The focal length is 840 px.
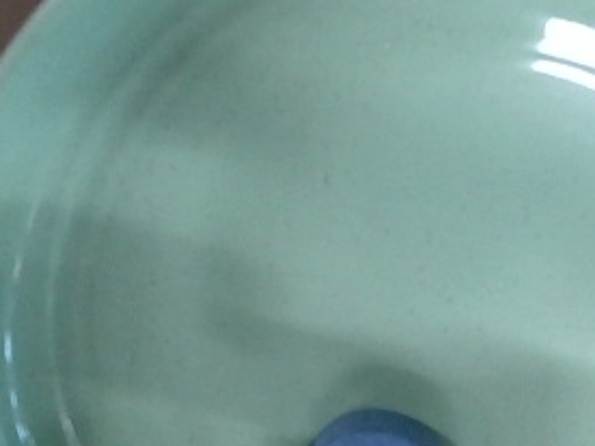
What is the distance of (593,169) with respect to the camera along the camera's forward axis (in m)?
0.149

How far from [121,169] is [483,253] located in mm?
69

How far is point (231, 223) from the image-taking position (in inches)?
6.42

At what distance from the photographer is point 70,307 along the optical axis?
16.8 centimetres

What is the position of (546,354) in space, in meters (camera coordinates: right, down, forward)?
(0.049, 0.026, 0.161)

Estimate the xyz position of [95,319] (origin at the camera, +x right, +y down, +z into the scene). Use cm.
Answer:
(-3.8, 1.9, 17.0)

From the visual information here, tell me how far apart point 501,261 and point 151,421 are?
0.252 feet

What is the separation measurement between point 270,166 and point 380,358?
44 mm

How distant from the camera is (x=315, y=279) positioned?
0.164 metres

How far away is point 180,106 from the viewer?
0.157 m

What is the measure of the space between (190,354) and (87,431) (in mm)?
26

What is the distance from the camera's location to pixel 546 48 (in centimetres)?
14.4

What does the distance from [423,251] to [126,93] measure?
0.062 meters

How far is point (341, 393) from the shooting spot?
16.9 centimetres

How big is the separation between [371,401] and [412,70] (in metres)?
0.067

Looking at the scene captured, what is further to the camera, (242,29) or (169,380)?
(169,380)

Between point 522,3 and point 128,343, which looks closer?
point 522,3

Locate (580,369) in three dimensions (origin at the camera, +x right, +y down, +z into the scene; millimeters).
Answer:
(56, 29, 160)

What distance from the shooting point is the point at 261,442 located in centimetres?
17.5

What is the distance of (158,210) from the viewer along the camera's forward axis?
164 mm
